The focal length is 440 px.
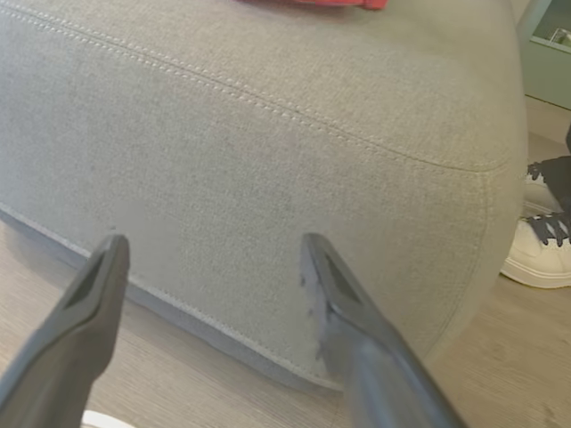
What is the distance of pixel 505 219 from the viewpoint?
32.1 cm

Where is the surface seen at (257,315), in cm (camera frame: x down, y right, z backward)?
(8.6, -2.4, -37.2)

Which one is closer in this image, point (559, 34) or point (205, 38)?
point (205, 38)

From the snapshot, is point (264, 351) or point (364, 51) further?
point (264, 351)

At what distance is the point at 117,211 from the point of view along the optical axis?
0.37m

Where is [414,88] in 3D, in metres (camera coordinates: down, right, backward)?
(-0.089, 0.090, -0.317)

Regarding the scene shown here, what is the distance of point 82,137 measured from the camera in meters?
0.34

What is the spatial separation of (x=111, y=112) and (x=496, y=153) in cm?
28.0

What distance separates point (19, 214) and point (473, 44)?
48.1 cm

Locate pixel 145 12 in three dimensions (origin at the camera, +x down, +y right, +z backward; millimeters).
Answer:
(-160, -110, -325)

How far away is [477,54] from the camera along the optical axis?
392 millimetres

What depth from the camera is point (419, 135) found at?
0.29 m

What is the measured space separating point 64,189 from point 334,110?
0.846 feet

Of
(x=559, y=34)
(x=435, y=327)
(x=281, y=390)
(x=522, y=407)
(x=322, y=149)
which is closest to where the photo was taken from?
(x=322, y=149)

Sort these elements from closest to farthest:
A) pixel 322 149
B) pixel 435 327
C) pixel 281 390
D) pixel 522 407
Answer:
pixel 322 149 < pixel 435 327 < pixel 281 390 < pixel 522 407

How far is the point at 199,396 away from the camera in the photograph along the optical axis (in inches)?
18.59

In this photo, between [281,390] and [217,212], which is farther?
[281,390]

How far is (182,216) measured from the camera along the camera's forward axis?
0.34m

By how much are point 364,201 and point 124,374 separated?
34.0cm

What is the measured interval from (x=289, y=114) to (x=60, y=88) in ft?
0.63

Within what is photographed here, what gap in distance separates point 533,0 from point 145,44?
1.51m

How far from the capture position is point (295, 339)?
37.2cm

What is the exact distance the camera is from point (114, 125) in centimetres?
32.6
